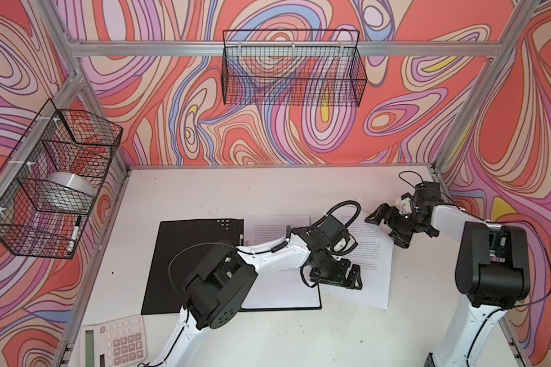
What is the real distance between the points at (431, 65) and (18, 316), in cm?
127.4
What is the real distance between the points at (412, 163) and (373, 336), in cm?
72.1
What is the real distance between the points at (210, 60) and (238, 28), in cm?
12.6
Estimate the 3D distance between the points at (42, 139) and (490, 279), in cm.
95.4
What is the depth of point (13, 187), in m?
0.670
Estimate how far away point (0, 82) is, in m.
0.694
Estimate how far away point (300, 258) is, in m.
0.683
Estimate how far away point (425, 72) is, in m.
1.010
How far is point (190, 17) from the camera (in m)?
0.883
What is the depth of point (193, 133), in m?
1.163
